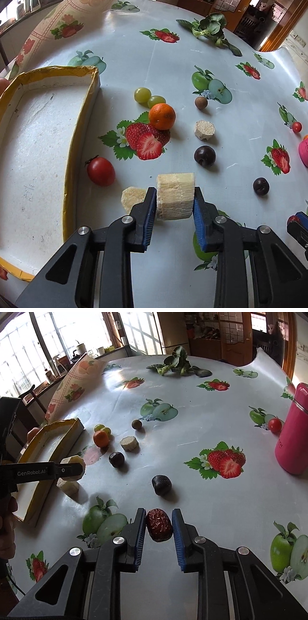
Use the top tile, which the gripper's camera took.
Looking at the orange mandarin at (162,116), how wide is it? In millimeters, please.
It's about 35 millimeters across.
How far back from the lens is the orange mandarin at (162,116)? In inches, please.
It's roughly 7.1 inches from the lens.
